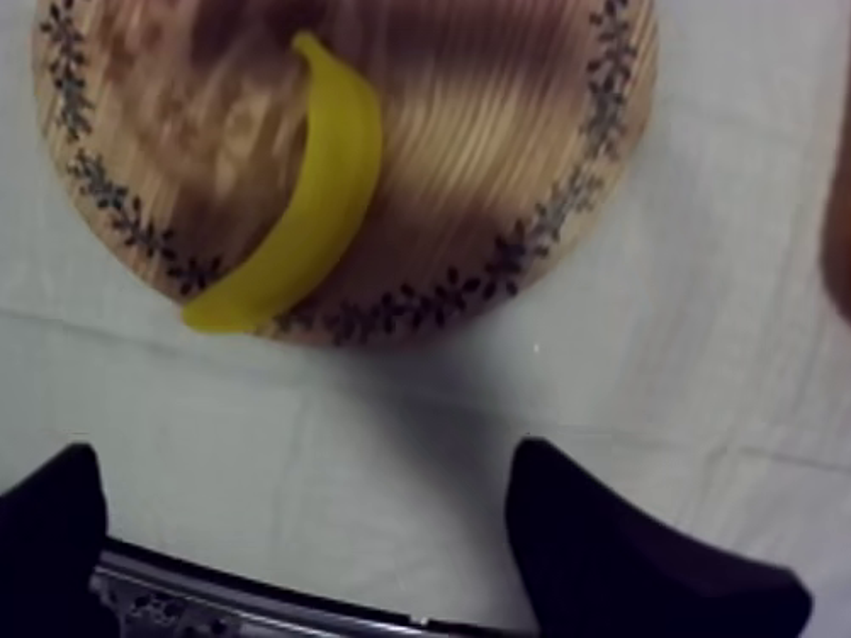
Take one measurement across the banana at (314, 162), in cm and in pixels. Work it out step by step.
Actual size ≈ 12.7 cm
Opposite edges: (246, 331), (353, 70)
Size in pixels = √((353 - 246)² + (331 - 70)²) = 282 px
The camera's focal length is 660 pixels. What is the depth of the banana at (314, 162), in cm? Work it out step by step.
Distance = focal length × actual size / size in pixels = 660 × 12.7 / 282 = 29.7 cm
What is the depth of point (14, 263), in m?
0.348
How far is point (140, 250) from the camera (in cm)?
32.2
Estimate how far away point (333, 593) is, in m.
0.372
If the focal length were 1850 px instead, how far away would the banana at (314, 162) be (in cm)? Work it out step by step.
Distance = focal length × actual size / size in pixels = 1850 × 12.7 / 282 = 83.3 cm
